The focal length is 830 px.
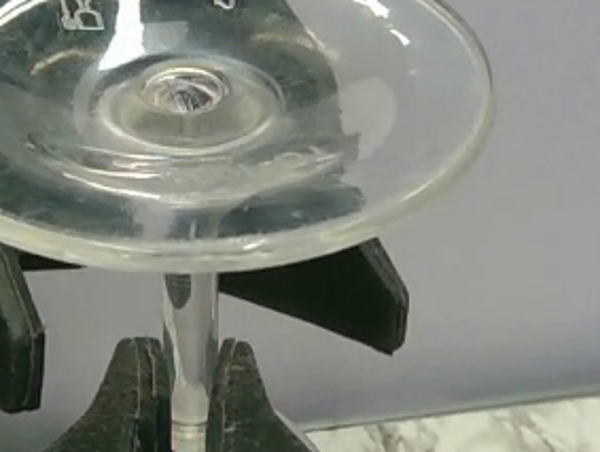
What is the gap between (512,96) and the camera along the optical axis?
0.715 meters

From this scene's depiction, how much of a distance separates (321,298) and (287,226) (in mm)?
90

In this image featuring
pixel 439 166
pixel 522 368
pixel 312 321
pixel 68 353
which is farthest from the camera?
pixel 522 368

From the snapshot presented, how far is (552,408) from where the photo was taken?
0.827 m

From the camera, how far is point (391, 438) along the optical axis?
30.78 inches

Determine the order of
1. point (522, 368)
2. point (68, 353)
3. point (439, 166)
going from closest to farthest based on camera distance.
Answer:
point (439, 166), point (68, 353), point (522, 368)

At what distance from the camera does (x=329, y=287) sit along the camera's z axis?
176 millimetres

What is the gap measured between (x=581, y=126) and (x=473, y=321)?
0.211 meters

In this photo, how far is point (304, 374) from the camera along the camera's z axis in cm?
81.0

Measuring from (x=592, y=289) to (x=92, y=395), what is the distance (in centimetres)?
50.2

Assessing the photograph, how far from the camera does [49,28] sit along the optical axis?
115 mm

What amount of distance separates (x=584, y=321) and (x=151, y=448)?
83.6 centimetres

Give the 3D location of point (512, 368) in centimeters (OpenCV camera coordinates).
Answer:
(21.8, 14.7, 87.5)

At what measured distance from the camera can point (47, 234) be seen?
83mm

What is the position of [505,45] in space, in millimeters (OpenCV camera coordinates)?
(165, -145, 691)

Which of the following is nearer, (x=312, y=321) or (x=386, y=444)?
(x=312, y=321)

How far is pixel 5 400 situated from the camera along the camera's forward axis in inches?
4.43

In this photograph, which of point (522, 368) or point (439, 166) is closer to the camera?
point (439, 166)

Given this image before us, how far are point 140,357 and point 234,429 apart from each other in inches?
1.37

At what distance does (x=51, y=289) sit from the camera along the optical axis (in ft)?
2.283

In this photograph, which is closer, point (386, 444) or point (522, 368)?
point (386, 444)

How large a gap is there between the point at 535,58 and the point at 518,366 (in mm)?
331

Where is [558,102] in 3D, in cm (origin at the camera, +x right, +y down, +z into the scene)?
(21.9, -10.4, 73.2)
